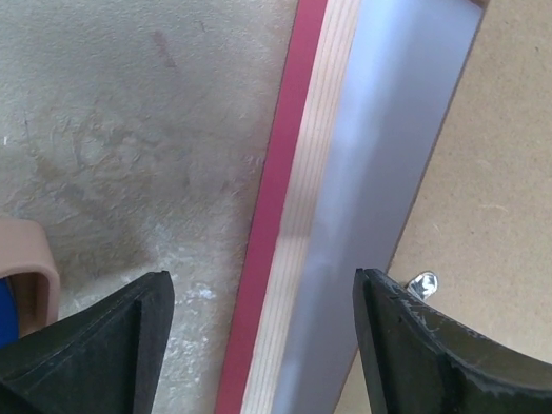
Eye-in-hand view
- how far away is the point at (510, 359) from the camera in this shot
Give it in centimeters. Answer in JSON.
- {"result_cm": 7.6}
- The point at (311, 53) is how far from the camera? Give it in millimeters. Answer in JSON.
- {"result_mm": 174}
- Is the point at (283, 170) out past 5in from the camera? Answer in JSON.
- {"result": true}
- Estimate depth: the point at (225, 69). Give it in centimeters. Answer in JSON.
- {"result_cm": 16.0}
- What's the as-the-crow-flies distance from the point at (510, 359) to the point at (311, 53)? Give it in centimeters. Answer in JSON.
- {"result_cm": 13.2}
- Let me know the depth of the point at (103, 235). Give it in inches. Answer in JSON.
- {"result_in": 6.0}
